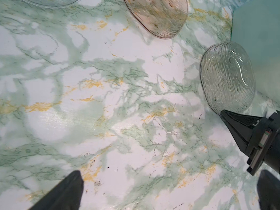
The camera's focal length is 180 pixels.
Operator: How far laterally do the gripper fingers have to travel to be aligned with the grey plate at column 227, row 77?
Robot: right: 6.5 in
Operator: Along the line the hand is pointing, how far ahead of the fingertips does the grey plate at column 227, row 77 lie?
Robot: 14.5 in
